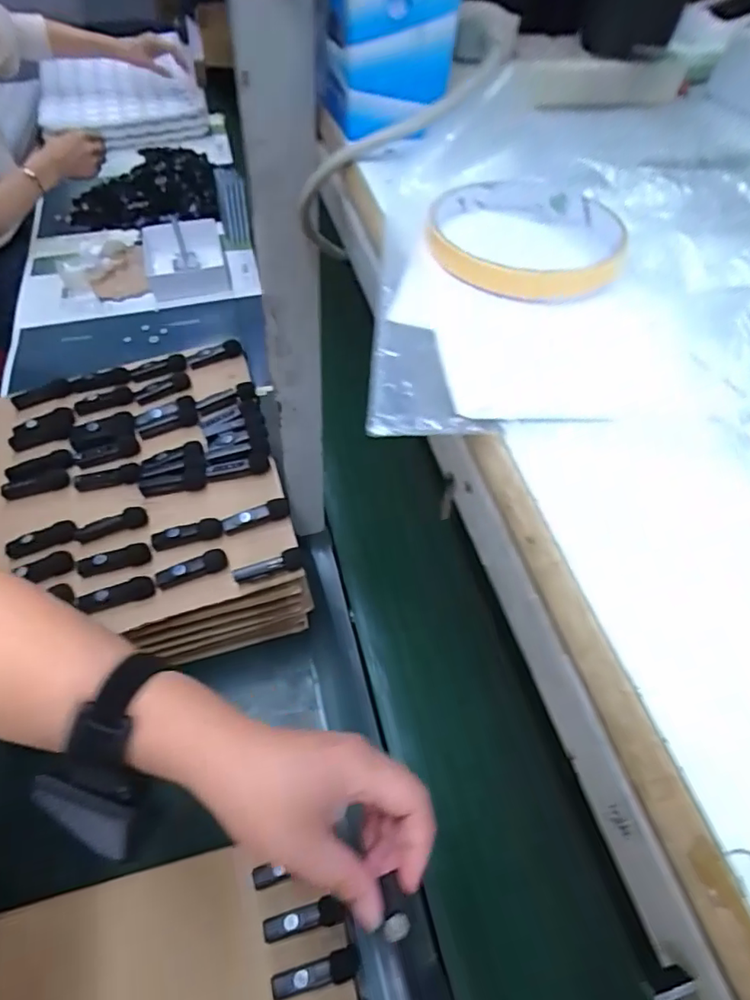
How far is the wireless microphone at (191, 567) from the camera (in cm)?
50.6
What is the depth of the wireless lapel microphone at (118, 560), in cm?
51.4
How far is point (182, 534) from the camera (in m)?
0.521
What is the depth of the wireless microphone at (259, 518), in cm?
53.9
